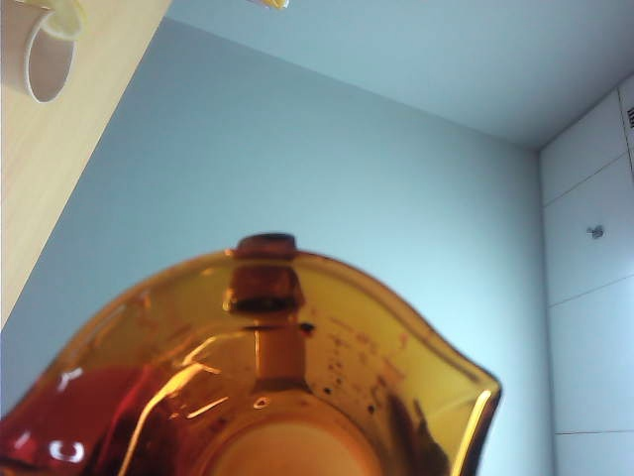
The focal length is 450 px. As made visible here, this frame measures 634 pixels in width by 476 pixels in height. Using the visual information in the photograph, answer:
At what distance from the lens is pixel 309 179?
7.000ft

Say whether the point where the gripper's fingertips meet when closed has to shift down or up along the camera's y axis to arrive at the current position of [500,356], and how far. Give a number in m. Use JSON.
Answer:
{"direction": "down", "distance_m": 0.510}

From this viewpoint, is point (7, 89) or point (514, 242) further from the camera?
point (514, 242)

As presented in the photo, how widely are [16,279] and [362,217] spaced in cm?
164.5

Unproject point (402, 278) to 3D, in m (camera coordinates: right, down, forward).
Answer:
(0.369, 0.192, 2.074)

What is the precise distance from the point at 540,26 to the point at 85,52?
215.3 cm

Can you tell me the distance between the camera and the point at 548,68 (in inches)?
91.15

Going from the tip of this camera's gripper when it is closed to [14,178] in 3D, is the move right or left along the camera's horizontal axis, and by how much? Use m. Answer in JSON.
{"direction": "left", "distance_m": 0.361}

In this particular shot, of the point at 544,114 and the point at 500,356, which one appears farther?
the point at 544,114

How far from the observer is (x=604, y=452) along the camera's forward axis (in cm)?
180.8

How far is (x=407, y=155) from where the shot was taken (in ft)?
7.87

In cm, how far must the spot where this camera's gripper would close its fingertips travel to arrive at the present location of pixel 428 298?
205.0

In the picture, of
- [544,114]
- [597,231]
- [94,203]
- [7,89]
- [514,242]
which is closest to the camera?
[7,89]

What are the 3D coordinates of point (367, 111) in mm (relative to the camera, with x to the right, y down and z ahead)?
(240, -676, 2442)

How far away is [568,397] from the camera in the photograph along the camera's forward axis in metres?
2.05

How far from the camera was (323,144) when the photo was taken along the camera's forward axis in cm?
225.4

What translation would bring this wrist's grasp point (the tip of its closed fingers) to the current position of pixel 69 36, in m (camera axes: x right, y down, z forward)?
(-0.190, -0.194, 0.259)

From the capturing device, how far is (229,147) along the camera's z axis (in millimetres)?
2068

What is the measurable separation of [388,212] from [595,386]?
116.6 centimetres

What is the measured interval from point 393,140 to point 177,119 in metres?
1.10

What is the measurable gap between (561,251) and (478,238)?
0.46 metres

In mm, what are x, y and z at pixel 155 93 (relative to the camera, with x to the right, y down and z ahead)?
(-765, -652, 2067)

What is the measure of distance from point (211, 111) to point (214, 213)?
0.54m

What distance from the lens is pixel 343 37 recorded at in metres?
2.29

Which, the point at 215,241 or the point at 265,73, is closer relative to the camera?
the point at 215,241

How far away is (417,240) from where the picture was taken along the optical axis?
7.168 ft

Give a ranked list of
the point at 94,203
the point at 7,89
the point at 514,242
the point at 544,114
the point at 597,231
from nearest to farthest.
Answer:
1. the point at 7,89
2. the point at 94,203
3. the point at 597,231
4. the point at 514,242
5. the point at 544,114
